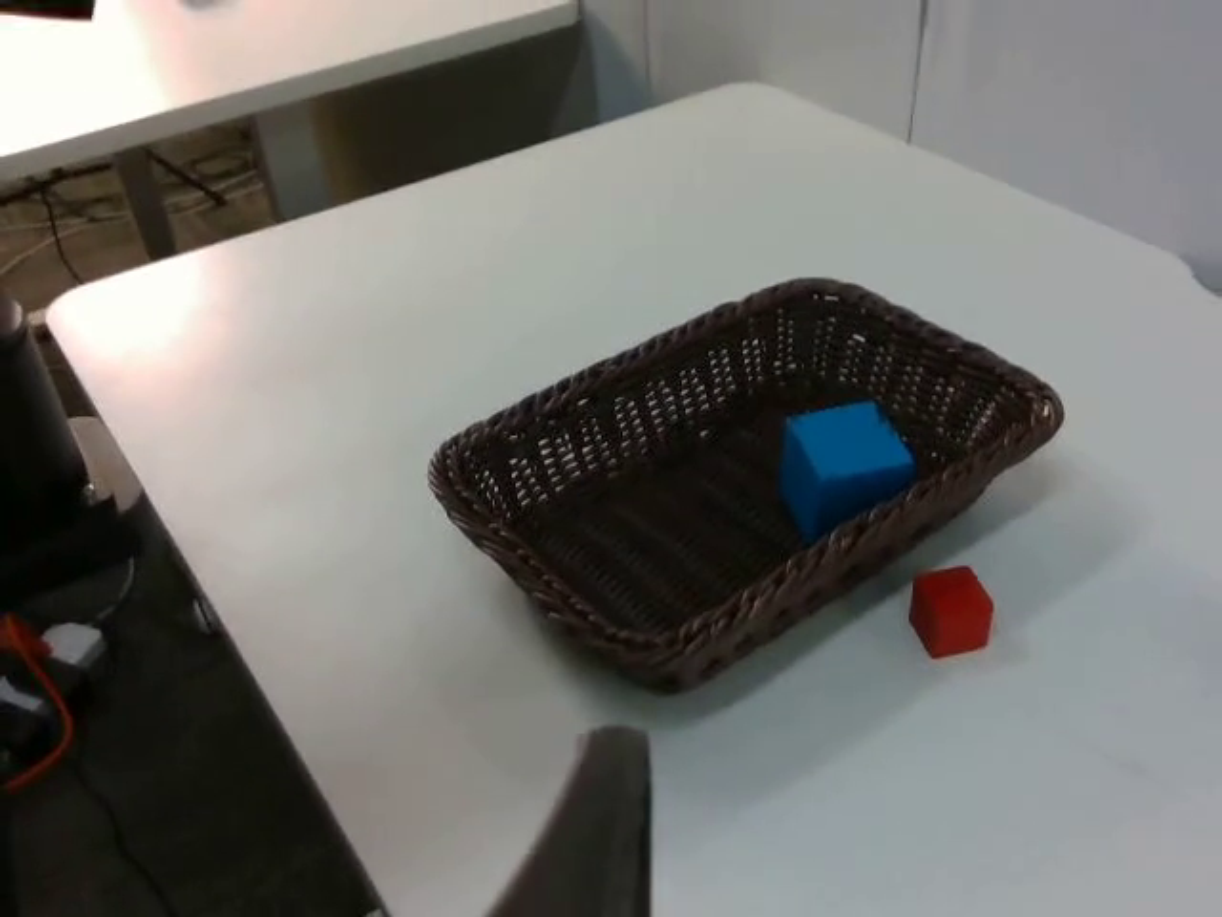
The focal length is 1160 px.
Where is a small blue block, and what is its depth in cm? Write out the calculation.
Location: (846, 463)
Endpoints: (781, 491), (893, 428)
Size in pixels = √((893 − 781)² + (491 − 428)²) = 129 px
Real size ≈ 6.6 cm
Distance from the camera = focal length × real size / size in pixels = 1160 × 6.6 / 129 = 59.3 cm
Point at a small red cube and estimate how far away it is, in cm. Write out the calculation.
Location: (951, 606)
Endpoints: (909, 620), (992, 603)
Size in pixels = √((992 − 909)² + (620 − 603)²) = 85 px
Real size ≈ 4.0 cm
Distance from the camera = focal length × real size / size in pixels = 1160 × 4.0 / 85 = 54.6 cm
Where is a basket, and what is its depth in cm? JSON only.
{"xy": [621, 491], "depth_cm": 64.3}
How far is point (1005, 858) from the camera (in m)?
0.467
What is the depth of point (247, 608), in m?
0.597
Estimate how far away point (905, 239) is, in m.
0.874
